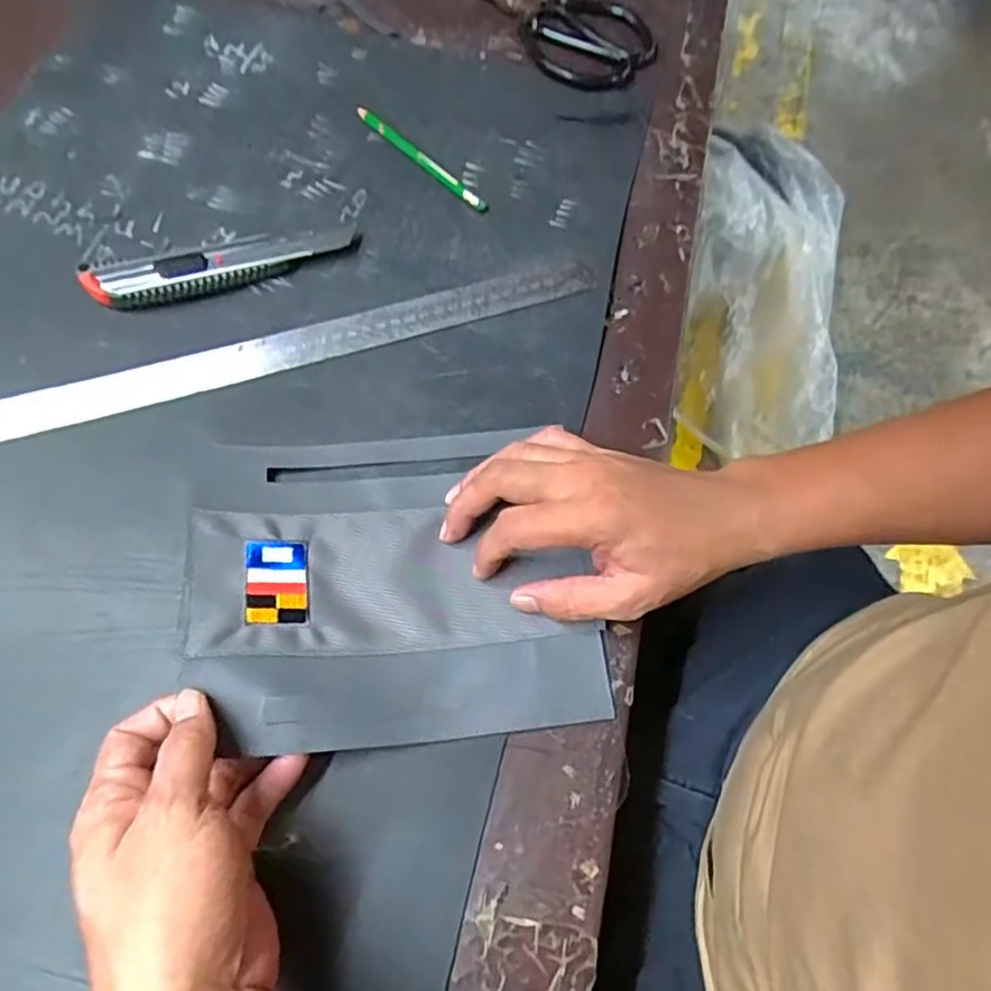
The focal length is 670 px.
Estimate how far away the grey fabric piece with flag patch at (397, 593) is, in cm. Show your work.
Edges: (182, 628), (603, 628)
Physical size across the line of sight ≈ 23.0 cm
Size in the image = 603 - 182 = 421 px
Depth = focal length × physical size / size in the image = 670 × 23.0 / 421 = 36.6 cm
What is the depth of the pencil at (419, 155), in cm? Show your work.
Edges: (357, 109), (487, 211)
Physical size across the line of sight ≈ 12.4 cm
Size in the image = √((487 - 357)² + (211 - 109)²) = 165 px
Depth = focal length × physical size / size in the image = 670 × 12.4 / 165 = 50.4 cm
